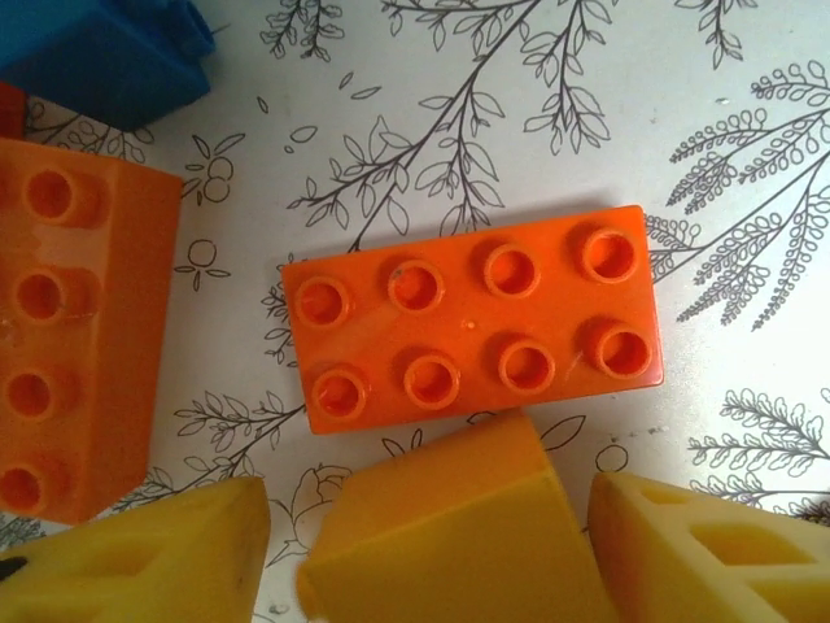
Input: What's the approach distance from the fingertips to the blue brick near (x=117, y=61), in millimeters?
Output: 16 mm.
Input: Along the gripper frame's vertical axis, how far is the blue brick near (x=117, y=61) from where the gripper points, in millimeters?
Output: 73 mm up.
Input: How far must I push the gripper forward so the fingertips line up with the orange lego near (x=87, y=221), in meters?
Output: 0.009 m.
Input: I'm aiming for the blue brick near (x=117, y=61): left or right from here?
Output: Left.
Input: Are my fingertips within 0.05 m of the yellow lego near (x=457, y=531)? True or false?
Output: True.
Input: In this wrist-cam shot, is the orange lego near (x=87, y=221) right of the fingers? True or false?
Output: False.
